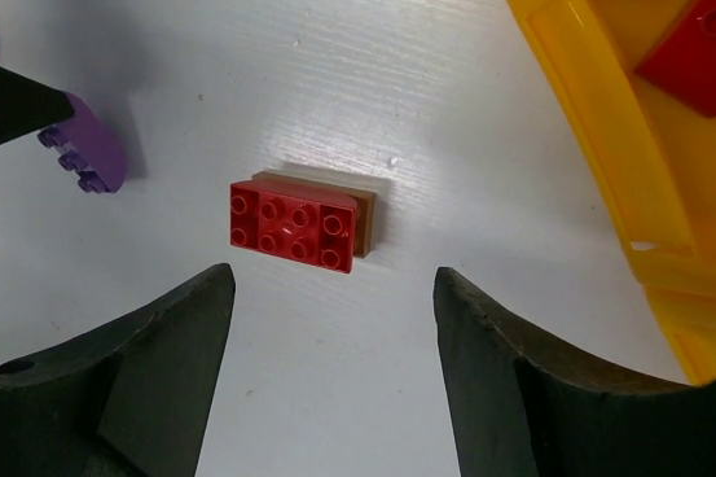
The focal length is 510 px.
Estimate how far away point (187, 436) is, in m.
0.112
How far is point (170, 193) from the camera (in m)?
0.292
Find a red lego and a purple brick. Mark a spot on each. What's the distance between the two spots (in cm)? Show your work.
Red lego: pixel (699, 65), depth: about 16.6 cm
Purple brick: pixel (89, 149), depth: about 26.9 cm
Difference across the image: about 25.4 cm
Depth difference = 26.9 - 16.6 = 10.3 cm
Total distance = sqrt(difference across the image^2 + depth difference^2) = sqrt(25.4^2 + 10.3^2) = 27.4 cm
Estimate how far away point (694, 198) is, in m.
0.192
